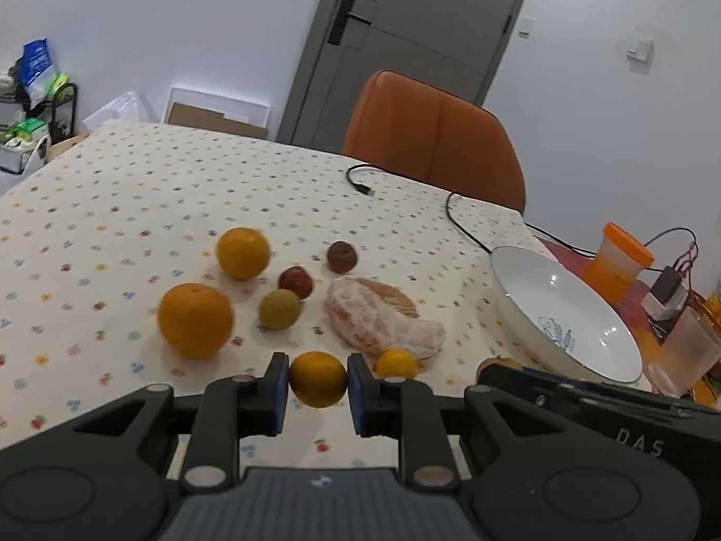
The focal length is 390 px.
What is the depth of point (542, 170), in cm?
125.1
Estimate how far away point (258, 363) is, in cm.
21.9
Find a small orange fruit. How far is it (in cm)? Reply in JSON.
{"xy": [194, 313], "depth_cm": 19.1}
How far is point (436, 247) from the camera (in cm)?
42.3
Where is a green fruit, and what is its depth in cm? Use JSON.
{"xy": [278, 311], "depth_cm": 23.7}
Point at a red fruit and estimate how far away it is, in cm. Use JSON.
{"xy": [293, 278], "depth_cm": 26.5}
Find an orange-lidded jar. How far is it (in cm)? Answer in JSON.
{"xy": [622, 257], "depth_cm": 45.5}
